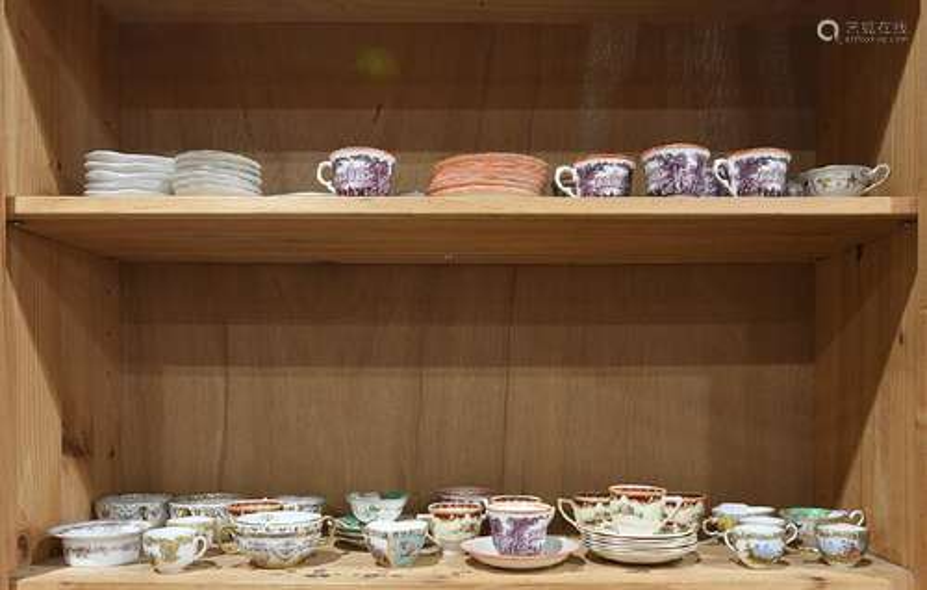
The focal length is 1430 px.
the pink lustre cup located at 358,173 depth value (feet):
5.9
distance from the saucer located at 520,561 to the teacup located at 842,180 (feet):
2.1
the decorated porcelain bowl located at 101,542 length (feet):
0.4
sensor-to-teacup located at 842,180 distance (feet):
6.0
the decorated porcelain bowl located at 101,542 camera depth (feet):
5.8
